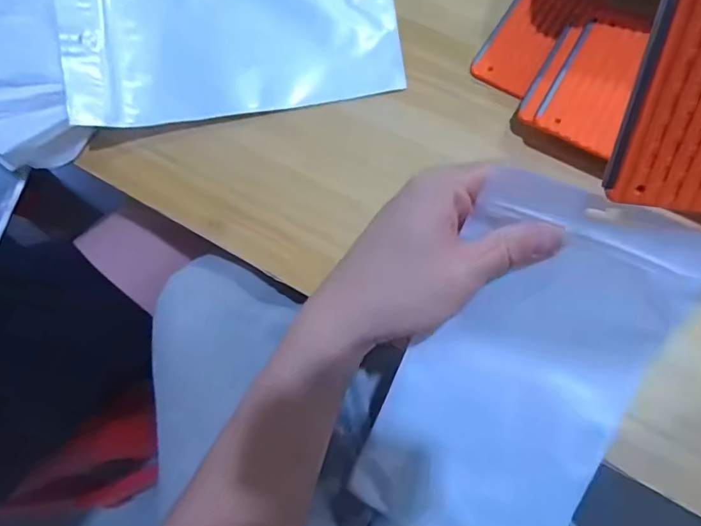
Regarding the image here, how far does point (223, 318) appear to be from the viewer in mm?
395

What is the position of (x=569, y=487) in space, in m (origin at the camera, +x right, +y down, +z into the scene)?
(0.127, 0.129, 0.270)

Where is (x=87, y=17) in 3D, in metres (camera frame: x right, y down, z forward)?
(-0.192, -0.180, 0.367)

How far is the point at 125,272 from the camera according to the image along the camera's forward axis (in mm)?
470

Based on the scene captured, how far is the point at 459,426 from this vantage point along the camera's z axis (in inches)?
11.34

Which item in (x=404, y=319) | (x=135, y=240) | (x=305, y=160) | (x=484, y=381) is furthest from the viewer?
(x=135, y=240)

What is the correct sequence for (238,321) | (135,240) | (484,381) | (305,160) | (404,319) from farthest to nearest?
(135,240)
(238,321)
(305,160)
(484,381)
(404,319)

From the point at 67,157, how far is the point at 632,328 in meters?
0.412

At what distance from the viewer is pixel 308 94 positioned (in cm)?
36.5

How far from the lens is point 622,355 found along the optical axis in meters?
0.267

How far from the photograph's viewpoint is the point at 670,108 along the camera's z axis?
181 millimetres

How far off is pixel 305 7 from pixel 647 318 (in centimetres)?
32.8

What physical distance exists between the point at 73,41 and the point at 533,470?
42.4cm

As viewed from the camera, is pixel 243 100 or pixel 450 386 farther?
pixel 243 100

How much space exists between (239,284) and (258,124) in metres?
0.125

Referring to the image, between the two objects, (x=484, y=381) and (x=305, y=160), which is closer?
(x=484, y=381)

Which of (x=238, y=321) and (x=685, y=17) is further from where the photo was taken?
(x=238, y=321)

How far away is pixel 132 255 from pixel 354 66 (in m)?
0.278

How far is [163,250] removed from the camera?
489 millimetres

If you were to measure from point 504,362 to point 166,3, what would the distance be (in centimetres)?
36.0

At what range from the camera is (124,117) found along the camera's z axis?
1.208ft

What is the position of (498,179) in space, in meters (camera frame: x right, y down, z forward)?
(0.082, -0.046, 0.259)

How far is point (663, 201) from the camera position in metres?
0.208
